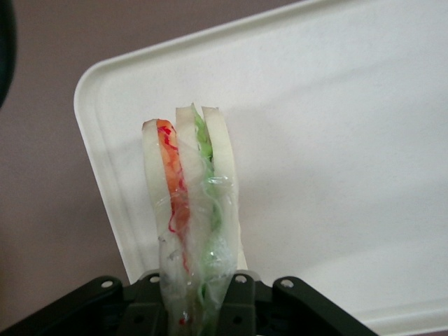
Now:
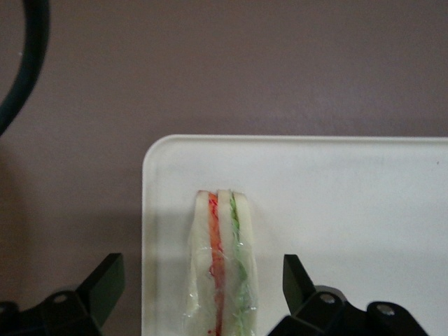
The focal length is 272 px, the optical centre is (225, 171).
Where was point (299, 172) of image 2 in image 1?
[269, 66]
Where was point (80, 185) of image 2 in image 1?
[19, 160]
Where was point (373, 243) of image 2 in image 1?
[384, 130]
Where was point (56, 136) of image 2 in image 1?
out of view
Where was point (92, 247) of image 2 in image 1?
[58, 226]
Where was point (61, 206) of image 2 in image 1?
[6, 190]
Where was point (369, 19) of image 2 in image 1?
out of view
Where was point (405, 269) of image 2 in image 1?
[431, 151]
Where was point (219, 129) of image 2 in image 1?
[155, 41]
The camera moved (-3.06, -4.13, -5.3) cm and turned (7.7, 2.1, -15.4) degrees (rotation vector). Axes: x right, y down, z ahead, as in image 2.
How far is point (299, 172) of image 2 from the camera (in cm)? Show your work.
In image 1: (269, 66)
Lens distortion: small
With the camera's turn undone = (269, 66) rotated by (-7.7, -2.1, 15.4) degrees = (278, 120)
Disparity in y = 120 - 172 = -52 px
Pixels from centre = 120 - 171 = -51 px
Depth = (focal length × move down - pixels from centre × move ahead) / disparity = (272 × (-4.13) - (-51) × (-5.3)) / (-52) = (-1123.36 - 270.3) / (-52) = -1393.66 / (-52) = 26.8 cm
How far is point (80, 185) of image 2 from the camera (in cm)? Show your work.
In image 1: (19, 160)
Lens distortion: small
With the camera's turn undone = (19, 160) rotated by (-7.7, -2.1, 15.4) degrees = (11, 140)
Disparity in x = 11 - 80 = -69 px
Pixels from centre = 11 - 225 = -214 px
Depth = (focal length × move right - pixels from centre × move ahead) / disparity = (272 × (-3.06) - (-214) × (-5.3)) / (-69) = (-832.32 - 1134.2) / (-69) = -1966.52 / (-69) = 28.5 cm
